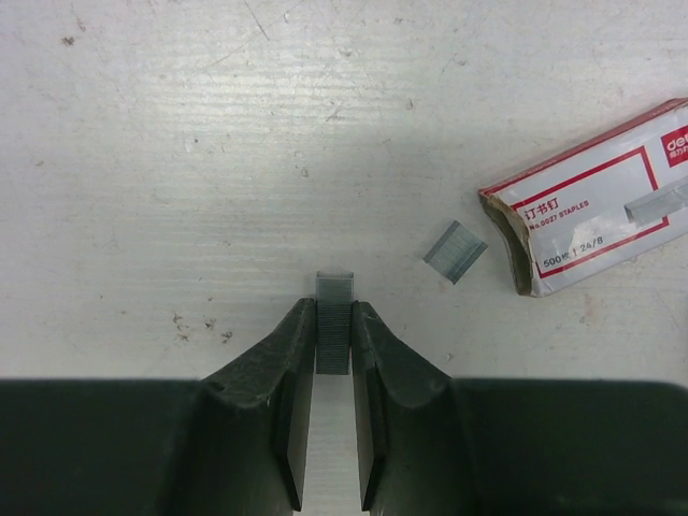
Say how far the red-and-white staple box at column 602, row 203 is from the small loose staple strip at column 455, row 251. I need it in m.
Answer: 0.047m
distance the point at column 332, row 267 and the point at column 349, row 269
I need it in m.
Answer: 0.006m
What is the true 3D distance from the point at column 332, row 100 to the point at column 341, row 273? I need it in m.
Answer: 0.057m
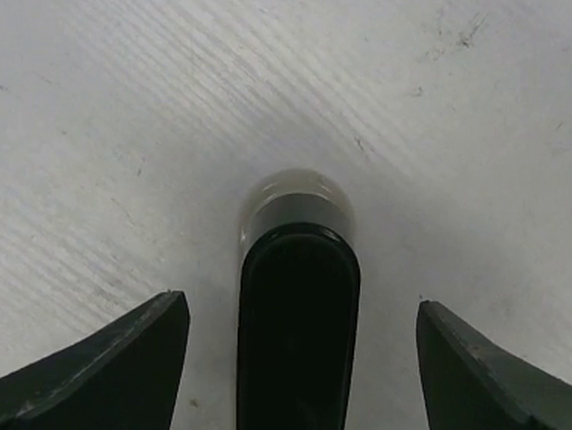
Say how far the stapler at column 295, row 344 is from the point at column 96, row 185. I need it in m.
Answer: 0.089m
distance the point at column 481, row 389 and the point at column 360, row 197
I need it in m.
Answer: 0.108m
What is the true 3D distance from the point at column 259, row 9 to the point at column 248, row 6? I need it in m.
Answer: 0.003m
